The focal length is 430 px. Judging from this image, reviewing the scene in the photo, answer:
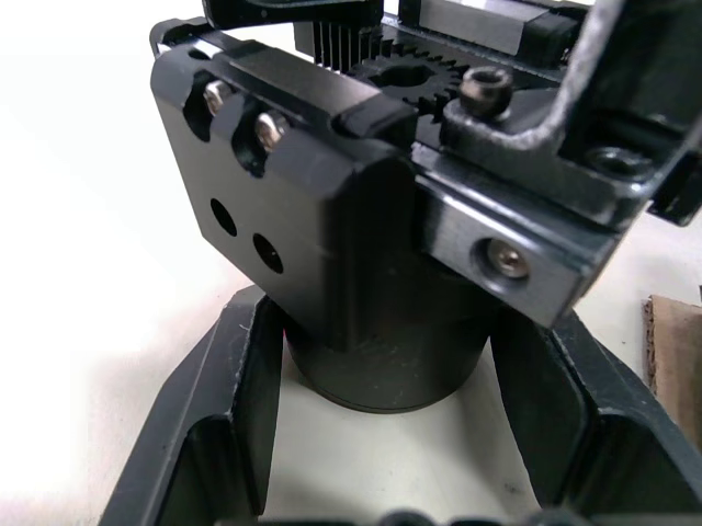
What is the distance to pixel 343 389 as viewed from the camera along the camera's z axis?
7.7cm

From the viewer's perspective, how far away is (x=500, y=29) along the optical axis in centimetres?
6.2

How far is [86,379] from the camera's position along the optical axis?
0.301 feet

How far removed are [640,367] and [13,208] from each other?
0.175 meters

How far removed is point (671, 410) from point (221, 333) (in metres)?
0.091

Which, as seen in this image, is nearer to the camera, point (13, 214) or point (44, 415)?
point (44, 415)

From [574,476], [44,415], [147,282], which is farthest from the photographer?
[147,282]

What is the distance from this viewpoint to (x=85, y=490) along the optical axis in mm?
77

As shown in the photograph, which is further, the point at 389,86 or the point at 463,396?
the point at 463,396

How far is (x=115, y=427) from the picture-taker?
0.085 metres

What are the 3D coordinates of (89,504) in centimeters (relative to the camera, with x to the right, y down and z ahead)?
(-4.7, 4.3, 7.6)

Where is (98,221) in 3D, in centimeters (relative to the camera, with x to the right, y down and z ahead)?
(-7.4, -1.2, 12.3)

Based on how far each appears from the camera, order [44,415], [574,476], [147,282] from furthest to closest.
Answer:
[147,282] → [44,415] → [574,476]

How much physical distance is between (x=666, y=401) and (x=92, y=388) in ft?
0.396

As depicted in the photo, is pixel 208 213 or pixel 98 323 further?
pixel 98 323

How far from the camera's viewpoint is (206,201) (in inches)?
2.41

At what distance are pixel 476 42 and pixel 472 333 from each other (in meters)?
0.046

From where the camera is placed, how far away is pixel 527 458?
69 millimetres

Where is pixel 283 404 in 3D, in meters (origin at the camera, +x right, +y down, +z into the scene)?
(-0.014, 0.029, 0.089)

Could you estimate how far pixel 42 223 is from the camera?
4.86 inches

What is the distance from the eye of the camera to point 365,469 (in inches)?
3.19

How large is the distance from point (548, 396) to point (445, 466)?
0.092 feet

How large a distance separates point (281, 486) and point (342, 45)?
0.078m
